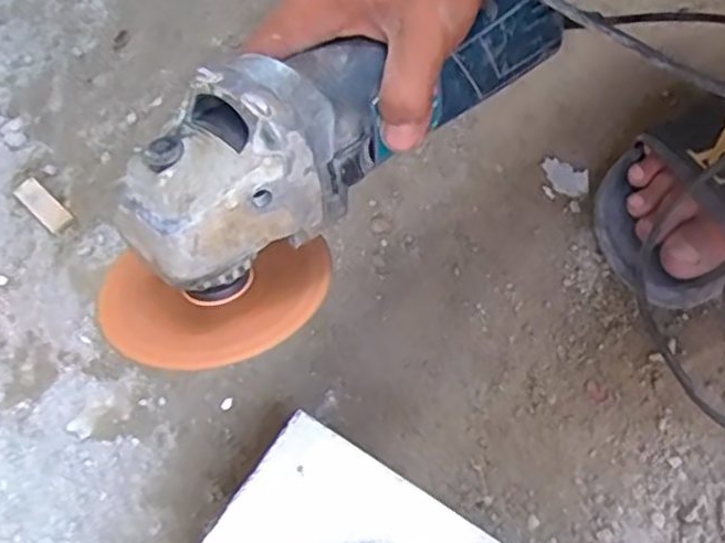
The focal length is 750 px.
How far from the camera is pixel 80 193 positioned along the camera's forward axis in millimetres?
590

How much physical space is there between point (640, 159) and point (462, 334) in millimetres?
168

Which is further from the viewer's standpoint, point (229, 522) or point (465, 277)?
point (465, 277)

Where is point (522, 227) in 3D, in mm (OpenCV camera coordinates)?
(112, -31, 506)

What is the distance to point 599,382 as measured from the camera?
0.459 m

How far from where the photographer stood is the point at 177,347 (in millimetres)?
323

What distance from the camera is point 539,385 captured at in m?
0.466

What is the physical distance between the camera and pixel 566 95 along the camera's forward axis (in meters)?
0.553

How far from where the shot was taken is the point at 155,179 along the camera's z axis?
0.308 meters

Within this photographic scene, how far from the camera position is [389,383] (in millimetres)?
478

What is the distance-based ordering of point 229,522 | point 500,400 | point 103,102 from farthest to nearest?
point 103,102
point 500,400
point 229,522

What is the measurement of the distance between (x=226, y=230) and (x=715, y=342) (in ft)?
1.024

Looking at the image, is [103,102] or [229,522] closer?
[229,522]

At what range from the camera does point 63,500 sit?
1.643ft

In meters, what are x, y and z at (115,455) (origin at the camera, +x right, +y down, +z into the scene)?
(-0.151, 0.114, 0.503)

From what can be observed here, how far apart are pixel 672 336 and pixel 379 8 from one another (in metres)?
0.278

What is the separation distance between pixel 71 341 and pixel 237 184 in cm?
29.7

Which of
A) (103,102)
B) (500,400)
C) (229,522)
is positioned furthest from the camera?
(103,102)

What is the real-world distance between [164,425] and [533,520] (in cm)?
23.9

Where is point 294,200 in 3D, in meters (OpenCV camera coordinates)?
(-0.025, -0.030, 0.310)

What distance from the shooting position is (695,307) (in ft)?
1.495

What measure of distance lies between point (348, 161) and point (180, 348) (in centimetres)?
10.4

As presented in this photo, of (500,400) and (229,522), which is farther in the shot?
(500,400)
